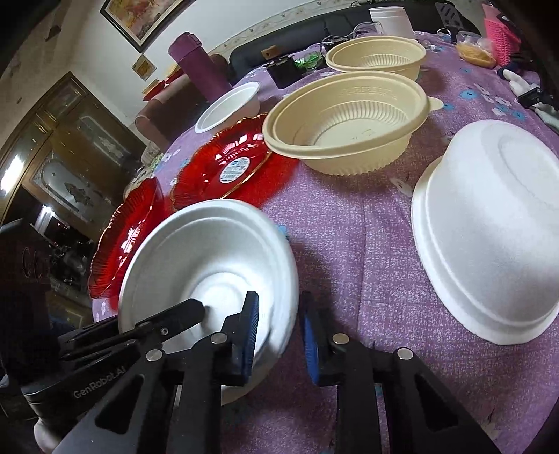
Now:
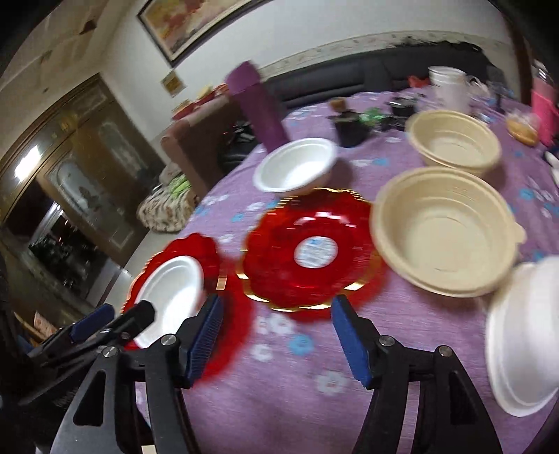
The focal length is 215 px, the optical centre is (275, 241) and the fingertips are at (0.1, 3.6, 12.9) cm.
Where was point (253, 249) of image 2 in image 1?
[184, 179]
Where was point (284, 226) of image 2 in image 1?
[213, 157]
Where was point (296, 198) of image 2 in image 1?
[223, 131]
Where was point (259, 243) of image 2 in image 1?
[190, 173]
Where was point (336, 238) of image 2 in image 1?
[252, 155]
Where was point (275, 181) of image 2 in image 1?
[210, 124]
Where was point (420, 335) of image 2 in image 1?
[321, 219]
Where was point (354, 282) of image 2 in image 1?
[250, 178]
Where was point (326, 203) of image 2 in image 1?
[247, 130]
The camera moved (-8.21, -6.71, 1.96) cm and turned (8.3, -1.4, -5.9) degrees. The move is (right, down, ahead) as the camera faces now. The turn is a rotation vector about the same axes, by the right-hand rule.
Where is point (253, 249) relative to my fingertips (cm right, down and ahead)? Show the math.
Same point in image 1: (184, 179)
Lens distortion: too large to triangulate
Depth: about 26.0 cm
Right of the camera = (x - centre x) * depth / focal length = (253 - 275) * 26.0 / 215 = -2.7 cm
Down from the camera = (y - centre y) * depth / focal length = (249 - 241) * 26.0 / 215 = 1.0 cm
Offset = (right, down, depth) - fingertips = (-2.7, 1.0, 26.0) - (0.1, 3.6, 12.9) = (-2.8, -2.6, 13.1) cm
Would the fingertips close on that exact spot? no
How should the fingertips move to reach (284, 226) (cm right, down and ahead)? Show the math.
Same point in image 1: (213, 157)
Lens distortion: too large to triangulate
Depth: about 27.6 cm
Right of the camera = (x - centre x) * depth / focal length = (284 - 275) * 27.6 / 215 = 1.2 cm
Down from the camera = (y - centre y) * depth / focal length = (226 - 241) * 27.6 / 215 = -1.9 cm
Offset = (right, down, depth) - fingertips = (1.2, -1.9, 27.6) - (0.1, 3.6, 12.9) = (1.1, -5.5, 14.7) cm
Would the fingertips close on that exact spot? no
